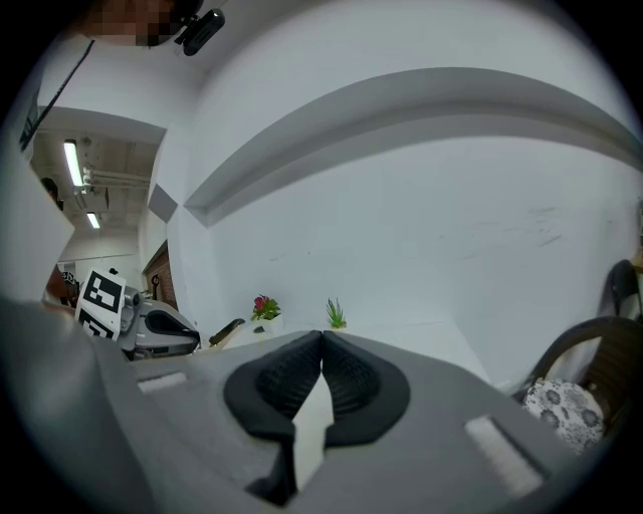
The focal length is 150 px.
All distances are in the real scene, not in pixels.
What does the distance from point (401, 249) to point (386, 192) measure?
0.602 feet

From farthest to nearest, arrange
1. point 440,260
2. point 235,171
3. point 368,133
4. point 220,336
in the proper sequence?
point 235,171
point 368,133
point 440,260
point 220,336

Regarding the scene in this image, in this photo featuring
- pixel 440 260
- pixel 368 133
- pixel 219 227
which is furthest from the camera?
pixel 219 227

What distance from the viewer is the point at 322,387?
0.267m

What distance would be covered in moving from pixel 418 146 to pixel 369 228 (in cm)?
32.0

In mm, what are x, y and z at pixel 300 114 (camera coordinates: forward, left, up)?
(383, 73, 453)

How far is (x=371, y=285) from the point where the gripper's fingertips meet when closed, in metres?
0.406

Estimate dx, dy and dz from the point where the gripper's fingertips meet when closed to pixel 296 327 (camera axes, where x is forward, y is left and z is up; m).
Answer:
(0.462, 0.099, -0.237)

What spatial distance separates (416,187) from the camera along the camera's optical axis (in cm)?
39.5

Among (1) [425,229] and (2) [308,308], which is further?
(2) [308,308]

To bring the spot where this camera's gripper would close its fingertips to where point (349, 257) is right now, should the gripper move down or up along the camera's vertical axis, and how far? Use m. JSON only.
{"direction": "up", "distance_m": 0.046}

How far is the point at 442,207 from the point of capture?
37.0 cm

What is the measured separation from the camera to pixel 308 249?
1.827 ft

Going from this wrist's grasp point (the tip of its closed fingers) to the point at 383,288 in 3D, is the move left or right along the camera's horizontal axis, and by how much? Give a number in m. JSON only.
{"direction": "right", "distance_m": 0.198}

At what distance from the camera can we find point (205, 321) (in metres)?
0.764

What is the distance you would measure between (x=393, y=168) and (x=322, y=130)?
0.302 meters

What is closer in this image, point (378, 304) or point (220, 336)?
point (220, 336)

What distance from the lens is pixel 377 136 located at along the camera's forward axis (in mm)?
422

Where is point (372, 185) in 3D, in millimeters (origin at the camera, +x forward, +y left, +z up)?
(448, -156, 225)

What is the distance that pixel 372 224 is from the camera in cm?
45.9

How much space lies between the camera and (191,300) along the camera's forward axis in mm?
720

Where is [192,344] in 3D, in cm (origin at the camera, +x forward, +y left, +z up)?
(16.6, 19.7, -13.5)

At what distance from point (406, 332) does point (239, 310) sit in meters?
0.828

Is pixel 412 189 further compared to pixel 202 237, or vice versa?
pixel 202 237

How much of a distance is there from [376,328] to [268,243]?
0.537m

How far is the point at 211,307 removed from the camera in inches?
32.14

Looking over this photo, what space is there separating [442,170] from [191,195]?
1152 mm
